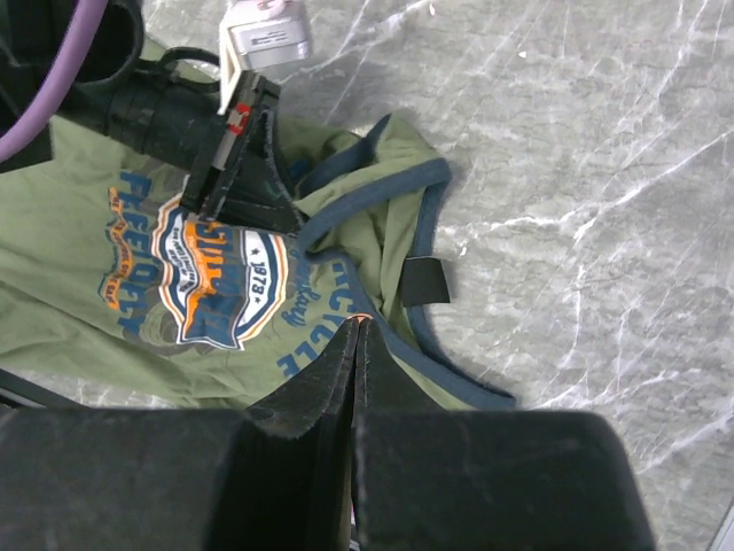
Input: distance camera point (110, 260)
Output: 0.429 meters.
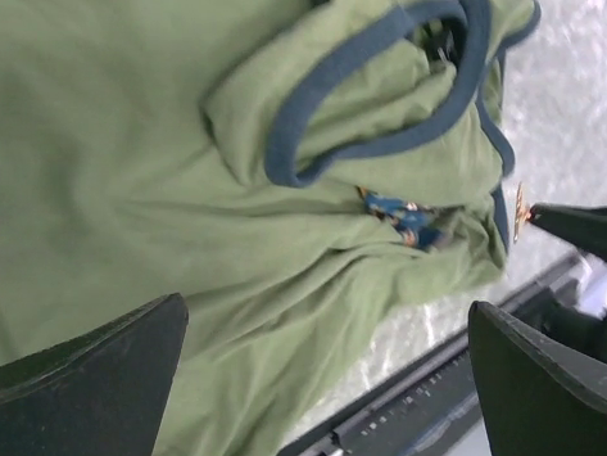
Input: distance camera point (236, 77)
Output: 0.240 meters.
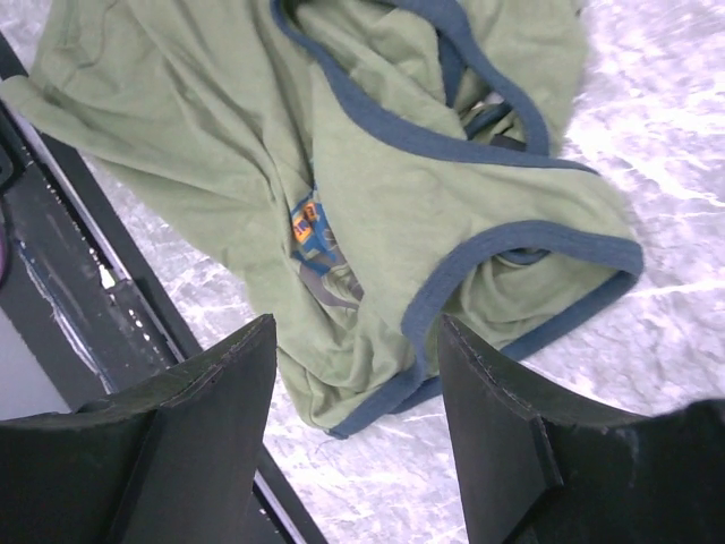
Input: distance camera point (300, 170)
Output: 0.299 meters.
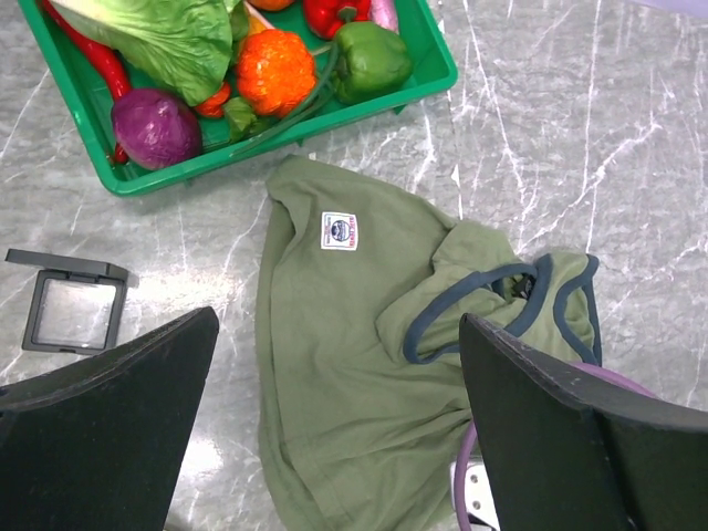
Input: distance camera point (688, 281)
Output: 0.624 meters.
